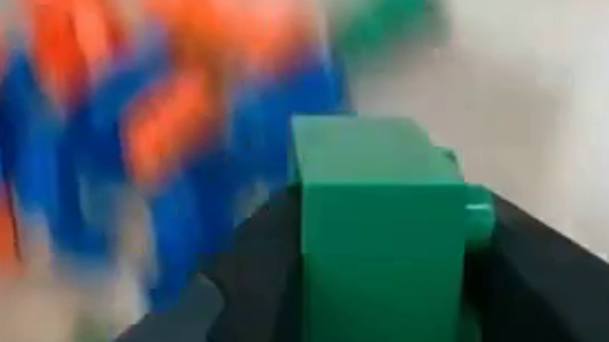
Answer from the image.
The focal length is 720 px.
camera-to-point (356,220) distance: 8 cm
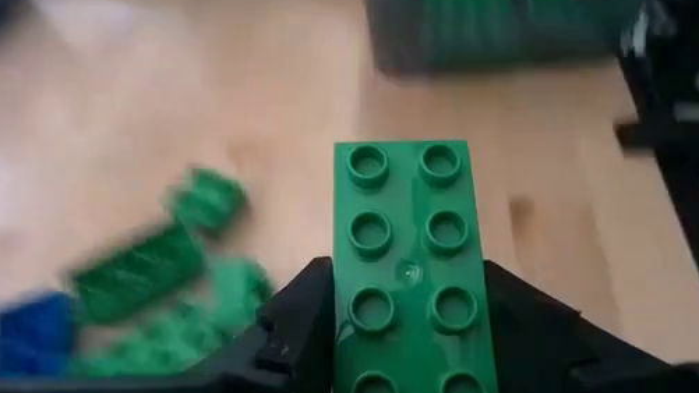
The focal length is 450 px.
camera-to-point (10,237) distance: 27 cm
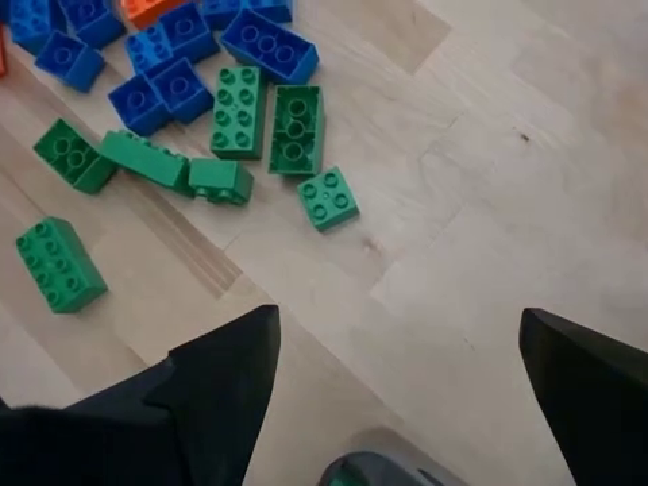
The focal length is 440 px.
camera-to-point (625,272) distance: 27 cm
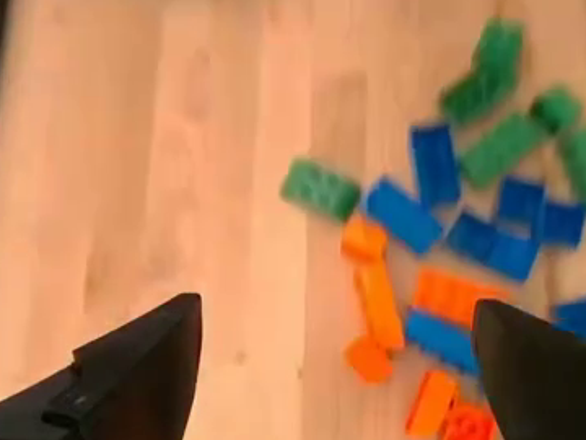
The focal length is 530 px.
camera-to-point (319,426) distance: 40 cm
